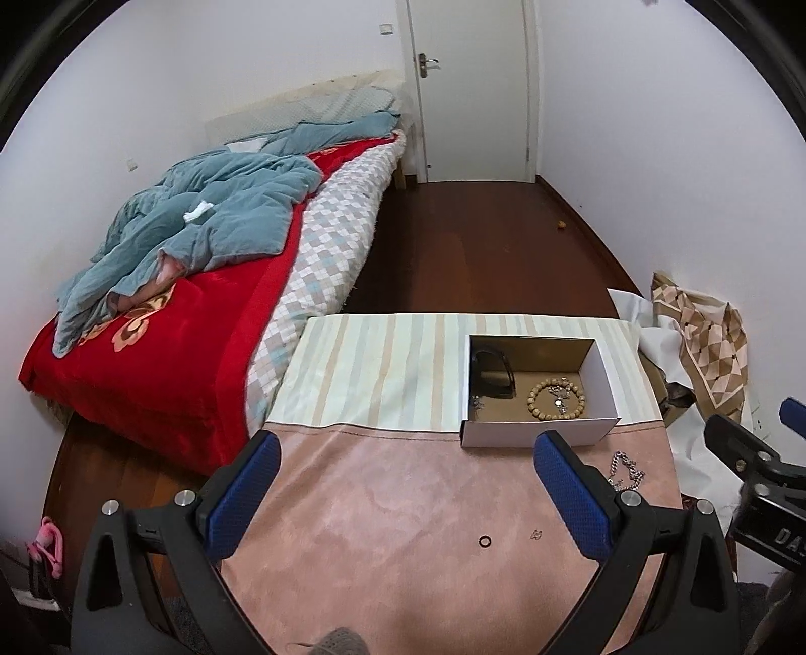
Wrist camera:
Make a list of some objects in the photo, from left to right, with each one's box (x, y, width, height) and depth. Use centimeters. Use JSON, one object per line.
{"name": "red blanket", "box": [19, 138, 373, 336], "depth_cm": 40.7}
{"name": "bed", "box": [20, 73, 386, 401], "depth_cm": 40.1}
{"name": "blue blanket", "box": [53, 151, 268, 206], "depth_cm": 65.3}
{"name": "white cardboard box", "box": [460, 335, 159, 113], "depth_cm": 29.3}
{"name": "silver chain bracelet", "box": [608, 451, 37, 40], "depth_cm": 28.1}

